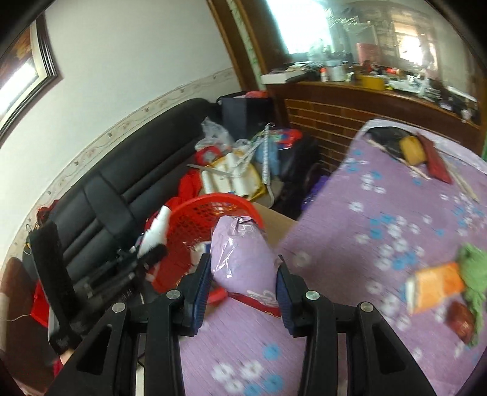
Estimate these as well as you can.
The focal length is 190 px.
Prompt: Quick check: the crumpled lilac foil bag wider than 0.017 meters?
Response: Yes

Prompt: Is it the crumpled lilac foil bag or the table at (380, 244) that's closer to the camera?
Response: The crumpled lilac foil bag

